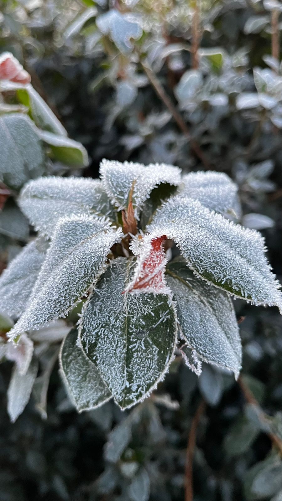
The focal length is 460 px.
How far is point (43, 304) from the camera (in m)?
0.128
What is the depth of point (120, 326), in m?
0.132
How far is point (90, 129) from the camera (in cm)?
35.2
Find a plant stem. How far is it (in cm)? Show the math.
Position in the image: (173, 112)
Edge pixels: (139, 59), (207, 167)
Size in the image = sqrt((207 - 139)^2 + (167 - 59)^2) = 128 px
Actual size ≈ 8.0 cm
Distance = focal length * actual size / size in the image = 460 * 8.0 / 128 = 28.8 cm
